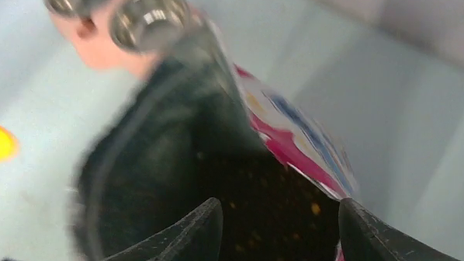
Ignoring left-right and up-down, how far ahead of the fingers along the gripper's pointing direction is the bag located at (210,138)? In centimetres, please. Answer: 15.9 cm.
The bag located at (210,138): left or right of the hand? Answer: Left.
